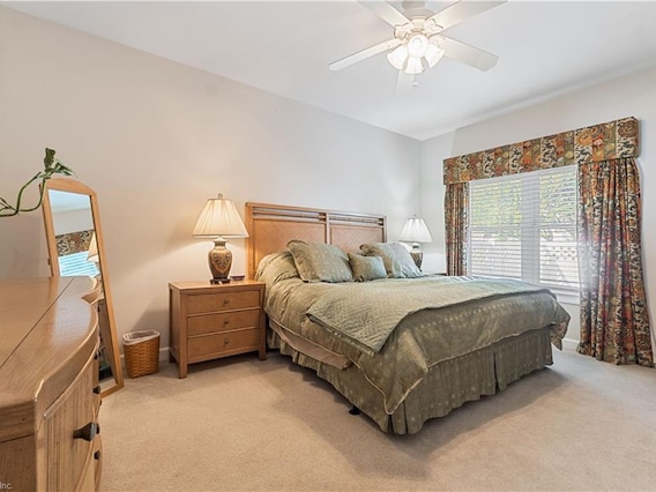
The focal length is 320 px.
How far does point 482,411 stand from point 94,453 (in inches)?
80.5

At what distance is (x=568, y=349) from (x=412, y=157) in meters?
3.18

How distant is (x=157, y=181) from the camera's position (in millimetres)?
2898

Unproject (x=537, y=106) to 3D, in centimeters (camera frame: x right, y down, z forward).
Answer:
(241, -159, 355)

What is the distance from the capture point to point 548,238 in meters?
3.52

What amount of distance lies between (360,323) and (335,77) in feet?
8.11

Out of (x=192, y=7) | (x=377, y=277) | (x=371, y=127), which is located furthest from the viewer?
(x=371, y=127)

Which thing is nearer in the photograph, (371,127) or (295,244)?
(295,244)

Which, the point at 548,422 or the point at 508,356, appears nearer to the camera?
the point at 548,422

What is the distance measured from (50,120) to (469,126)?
440cm

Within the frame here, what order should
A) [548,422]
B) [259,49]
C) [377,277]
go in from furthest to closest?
[377,277]
[259,49]
[548,422]

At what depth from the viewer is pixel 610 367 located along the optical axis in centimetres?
272

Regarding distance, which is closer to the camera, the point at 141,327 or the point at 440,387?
the point at 440,387

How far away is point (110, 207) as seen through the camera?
270cm

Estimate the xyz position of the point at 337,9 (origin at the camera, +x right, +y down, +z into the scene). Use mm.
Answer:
(74, -1636, 2213)

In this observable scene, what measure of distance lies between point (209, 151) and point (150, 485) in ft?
8.62

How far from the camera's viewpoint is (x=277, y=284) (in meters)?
2.87

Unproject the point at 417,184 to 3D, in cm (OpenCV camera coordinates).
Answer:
(141, -97, 495)

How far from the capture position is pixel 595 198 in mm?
3029

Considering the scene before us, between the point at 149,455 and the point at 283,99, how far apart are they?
3.36m

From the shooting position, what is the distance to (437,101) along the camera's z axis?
3.58 meters

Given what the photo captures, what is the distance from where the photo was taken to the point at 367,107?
151 inches

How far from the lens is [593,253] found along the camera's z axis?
9.91 ft
